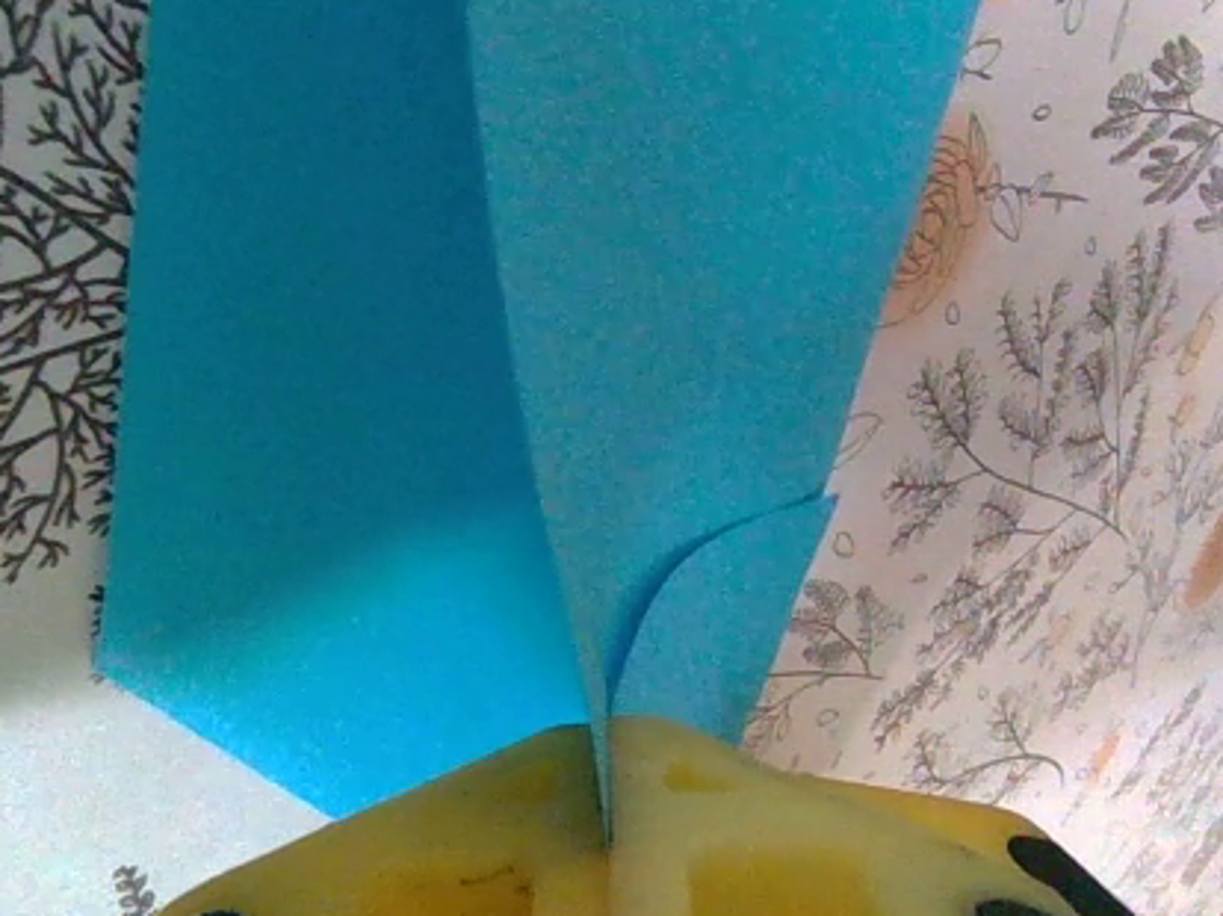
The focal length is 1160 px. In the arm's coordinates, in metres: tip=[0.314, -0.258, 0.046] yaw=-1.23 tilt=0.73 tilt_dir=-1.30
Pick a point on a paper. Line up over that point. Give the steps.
Paper: at (669, 93)
Where the gripper would land: (457, 648)
Offset right in the image ≈ 0.030 m
Offset up in the image ≈ 0.046 m
Image right, in the arm's axes = (cos(yaw), sin(yaw)) = (cos(-1.23), sin(-1.23)) = (0.334, -0.942)
Image up, in the arm's axes = (-sin(yaw), cos(yaw)) = (0.942, 0.334)
Move = offset right × image right + offset up × image up = 0.030 × (0.334, -0.942) + 0.046 × (0.942, 0.334) = (0.053, -0.013) m
Target = tip + move = (0.314, -0.258) + (0.053, -0.013) = (0.367, -0.271) m
Distance to move = √(0.053² + (-0.013)²) = 0.055 m
Lined up already (within 0.02 m)? 0.055 ≥ 0.02, so no
